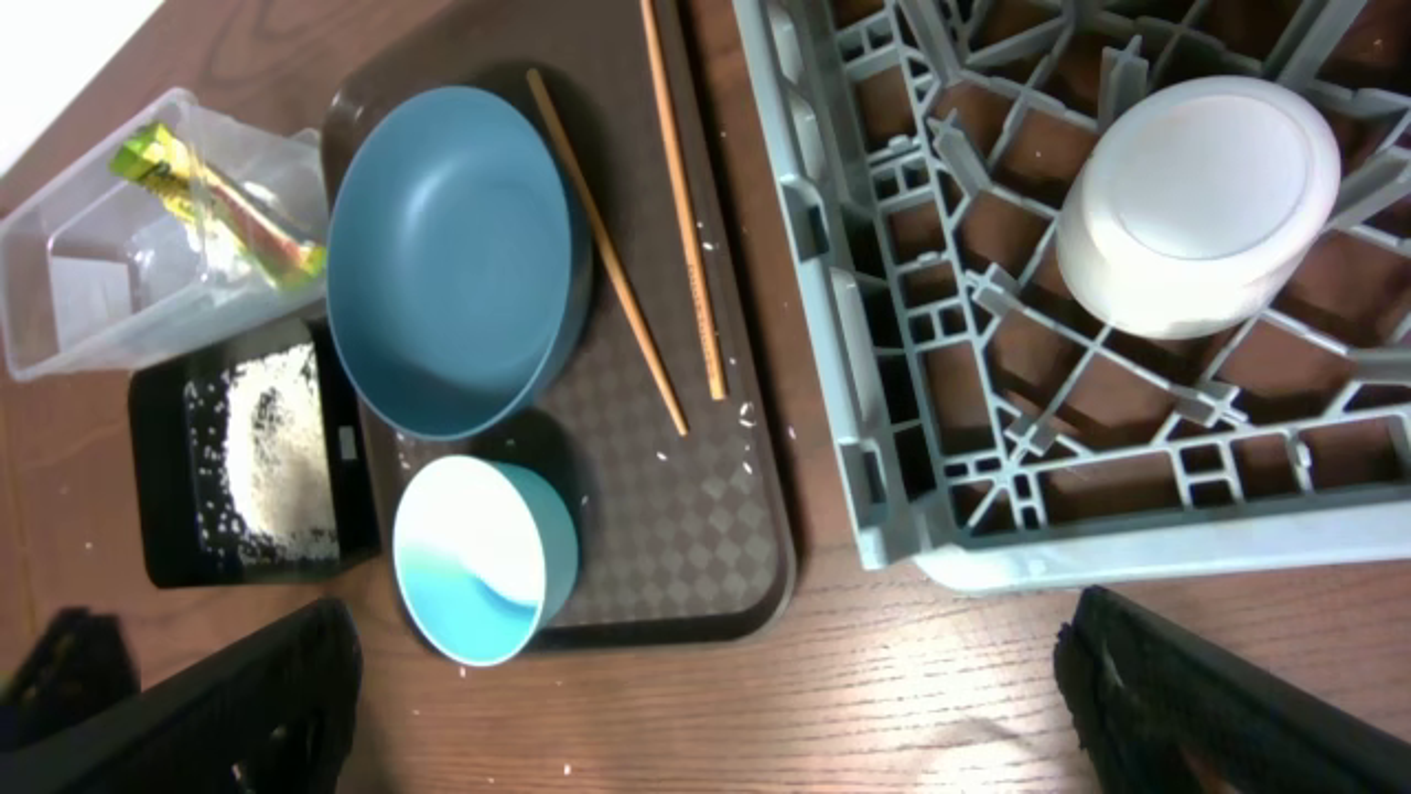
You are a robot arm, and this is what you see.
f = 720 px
To fill a windowsill from end to end, which would you need a greater number of, the white cup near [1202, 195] or the blue plate near [457, 234]?
Answer:
the white cup
To tow the white cup closer to the centre of the photo, which side of it should the rope be tied to, left or right?
Answer:
left
If the left arm grips the blue plate near [457, 234] across its width and the right arm grips the white cup the same way, which arm's gripper is open wider, left arm or right arm?
Answer:
left arm
Would cropping away the left half of this picture keep the white cup in view?
Answer:
yes
